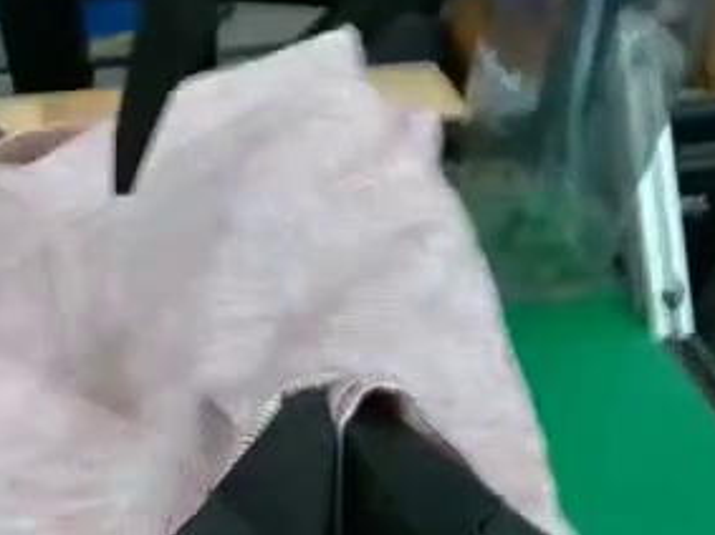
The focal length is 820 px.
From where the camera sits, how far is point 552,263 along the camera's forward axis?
42.3cm

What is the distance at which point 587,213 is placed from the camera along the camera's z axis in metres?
0.417

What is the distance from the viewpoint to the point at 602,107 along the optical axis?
388mm

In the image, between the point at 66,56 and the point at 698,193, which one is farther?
the point at 66,56

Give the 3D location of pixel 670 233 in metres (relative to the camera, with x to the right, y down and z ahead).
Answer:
(0.146, -0.016, 0.412)

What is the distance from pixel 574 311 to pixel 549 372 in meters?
0.047

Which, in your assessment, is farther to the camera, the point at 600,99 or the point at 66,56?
the point at 66,56

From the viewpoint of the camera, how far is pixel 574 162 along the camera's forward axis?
40.5 cm

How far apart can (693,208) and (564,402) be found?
0.201 m

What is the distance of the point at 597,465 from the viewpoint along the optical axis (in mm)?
350

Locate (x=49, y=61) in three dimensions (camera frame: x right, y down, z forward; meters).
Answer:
(-0.259, -0.173, 0.662)

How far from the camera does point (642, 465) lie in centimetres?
35.3

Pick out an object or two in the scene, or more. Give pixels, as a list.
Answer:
- clear bottle [597, 41]
- rumpled pink garment [13, 334]

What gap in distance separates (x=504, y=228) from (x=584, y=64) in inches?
3.40

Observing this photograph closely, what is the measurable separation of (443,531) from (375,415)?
0.029 meters

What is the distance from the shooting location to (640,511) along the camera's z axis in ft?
1.098

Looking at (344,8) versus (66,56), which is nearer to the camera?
(344,8)

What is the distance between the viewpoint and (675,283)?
1.372 ft
